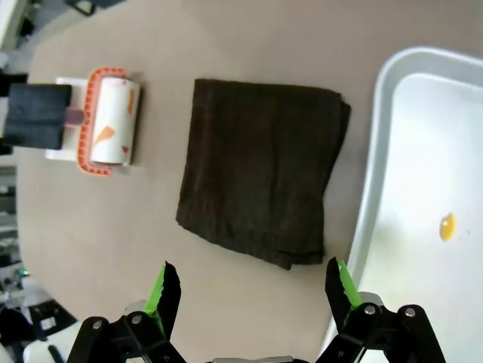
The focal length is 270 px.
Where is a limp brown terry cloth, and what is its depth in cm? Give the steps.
Location: (266, 143)
Edges: (250, 254), (274, 84)
Size in pixels = √((274 - 250)² + (254 - 84)²) = 172 px
Physical size ≈ 16.5 cm
Distance = focal length · physical size / size in pixels = 270 · 16.5 / 172 = 25.9 cm
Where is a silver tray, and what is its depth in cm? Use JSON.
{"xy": [425, 170], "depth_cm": 20.1}
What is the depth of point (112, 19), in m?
0.35
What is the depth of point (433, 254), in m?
0.20
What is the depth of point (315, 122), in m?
0.23
